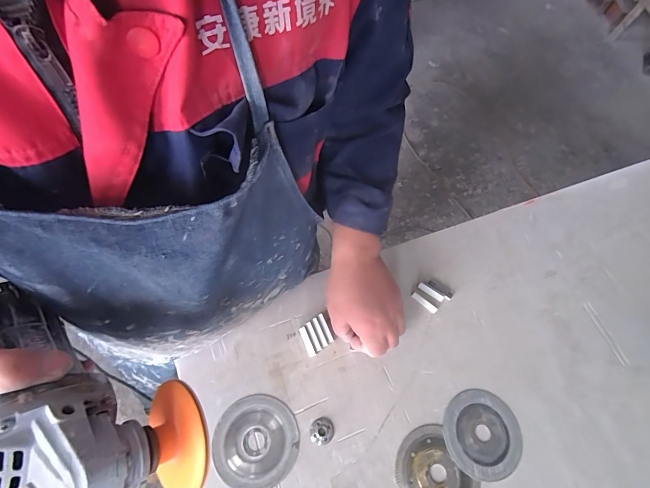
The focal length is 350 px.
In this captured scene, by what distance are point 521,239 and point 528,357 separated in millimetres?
183

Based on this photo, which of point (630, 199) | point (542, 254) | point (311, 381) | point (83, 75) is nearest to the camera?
point (83, 75)

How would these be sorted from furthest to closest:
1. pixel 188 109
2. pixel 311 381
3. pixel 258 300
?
pixel 311 381 → pixel 258 300 → pixel 188 109

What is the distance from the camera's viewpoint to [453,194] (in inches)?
66.53

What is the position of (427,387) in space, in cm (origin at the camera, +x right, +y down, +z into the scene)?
(13.2, 18.4, 44.8)

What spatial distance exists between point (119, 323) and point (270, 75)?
23.2cm

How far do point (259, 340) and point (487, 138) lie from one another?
1.93 meters

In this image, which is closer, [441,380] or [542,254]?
[441,380]

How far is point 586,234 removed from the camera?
56.8 centimetres

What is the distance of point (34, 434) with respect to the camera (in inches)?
7.85

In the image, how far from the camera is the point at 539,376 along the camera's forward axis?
1.528 feet

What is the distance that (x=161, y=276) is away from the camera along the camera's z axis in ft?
0.78

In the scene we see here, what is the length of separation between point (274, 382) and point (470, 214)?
1.46 metres

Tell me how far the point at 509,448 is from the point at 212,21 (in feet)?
1.71

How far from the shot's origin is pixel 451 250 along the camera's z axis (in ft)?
1.76

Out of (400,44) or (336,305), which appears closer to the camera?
(400,44)

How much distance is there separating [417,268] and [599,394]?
0.933ft

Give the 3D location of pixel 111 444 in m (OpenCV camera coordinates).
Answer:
(-0.123, 0.115, 0.201)

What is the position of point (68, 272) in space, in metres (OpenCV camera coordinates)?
(-0.177, 0.019, 0.241)

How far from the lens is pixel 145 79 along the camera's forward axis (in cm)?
17.8

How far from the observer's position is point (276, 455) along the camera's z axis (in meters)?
0.40

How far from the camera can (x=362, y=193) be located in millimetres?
391

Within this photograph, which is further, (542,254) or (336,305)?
(542,254)
